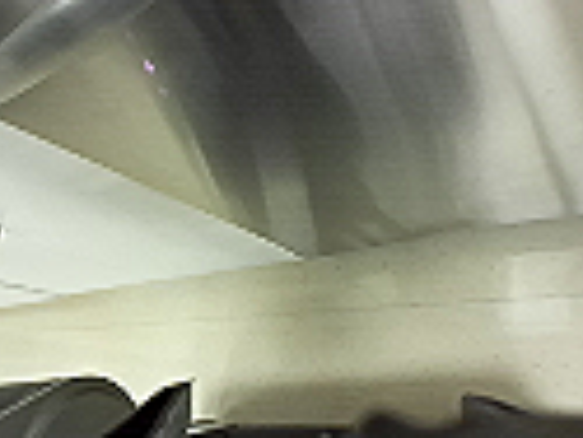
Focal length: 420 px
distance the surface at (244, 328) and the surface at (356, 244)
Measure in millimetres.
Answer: 394 mm or so.
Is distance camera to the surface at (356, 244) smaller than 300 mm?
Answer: no
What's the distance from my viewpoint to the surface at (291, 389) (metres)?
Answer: 0.90 m, roughly.
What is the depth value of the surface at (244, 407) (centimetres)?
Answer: Approximately 95 cm.
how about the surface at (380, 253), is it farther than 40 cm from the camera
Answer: yes
